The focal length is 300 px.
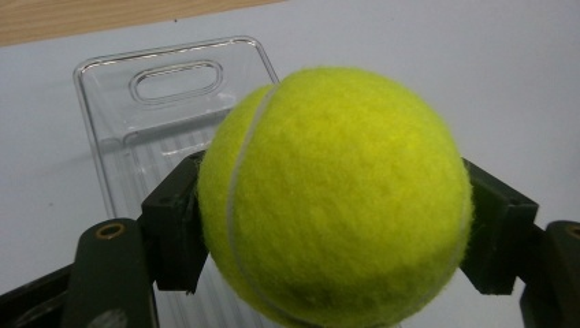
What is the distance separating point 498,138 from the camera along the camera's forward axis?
0.984 feet

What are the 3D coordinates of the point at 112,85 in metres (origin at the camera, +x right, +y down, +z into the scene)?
(-0.131, -0.058, 0.217)

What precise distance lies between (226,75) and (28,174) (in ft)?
0.517

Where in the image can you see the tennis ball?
[335, 198]

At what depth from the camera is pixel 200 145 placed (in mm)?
231

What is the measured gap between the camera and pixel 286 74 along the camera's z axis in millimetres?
275

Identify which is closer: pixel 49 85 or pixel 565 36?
pixel 49 85

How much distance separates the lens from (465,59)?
13.21 inches

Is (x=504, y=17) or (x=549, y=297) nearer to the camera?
(x=549, y=297)

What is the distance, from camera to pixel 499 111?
0.316 metres

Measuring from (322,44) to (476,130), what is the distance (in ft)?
0.585

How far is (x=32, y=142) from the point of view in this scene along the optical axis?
20.5 cm

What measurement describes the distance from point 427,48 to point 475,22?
0.098m

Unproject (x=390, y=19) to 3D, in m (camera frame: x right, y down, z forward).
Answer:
(0.113, -0.163, 0.334)

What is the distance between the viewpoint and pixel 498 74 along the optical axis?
1.111 feet

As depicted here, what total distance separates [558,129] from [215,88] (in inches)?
14.53

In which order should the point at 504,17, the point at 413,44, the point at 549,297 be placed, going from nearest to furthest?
the point at 549,297, the point at 413,44, the point at 504,17

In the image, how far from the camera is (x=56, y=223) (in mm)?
189

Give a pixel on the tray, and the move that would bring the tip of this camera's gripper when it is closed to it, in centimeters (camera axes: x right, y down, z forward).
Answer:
[171, 103], offset (-10.5, -5.1, 12.7)
